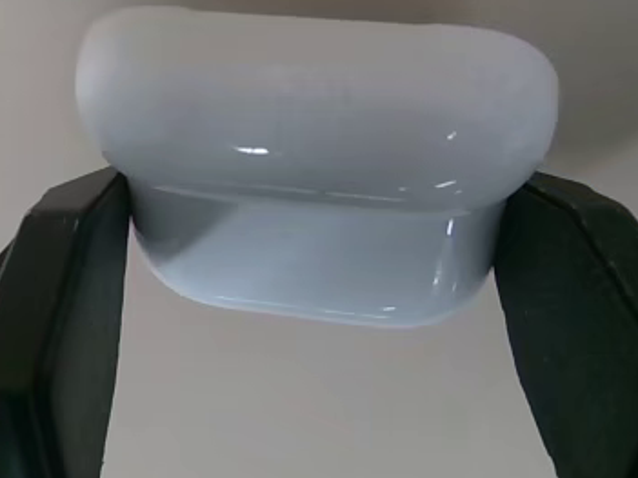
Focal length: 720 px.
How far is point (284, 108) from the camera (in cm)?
8.0
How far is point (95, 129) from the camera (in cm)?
8.6
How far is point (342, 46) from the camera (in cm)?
8.1
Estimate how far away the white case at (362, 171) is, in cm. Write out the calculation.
True size ≈ 4.9 cm
Edge pixels: (105, 156), (524, 182)
Size in pixels = √((524 − 105)² + (182 − 156)²) = 420 px
Distance from the camera = focal length × true size / size in pixels = 720 × 4.9 / 420 = 8.4 cm
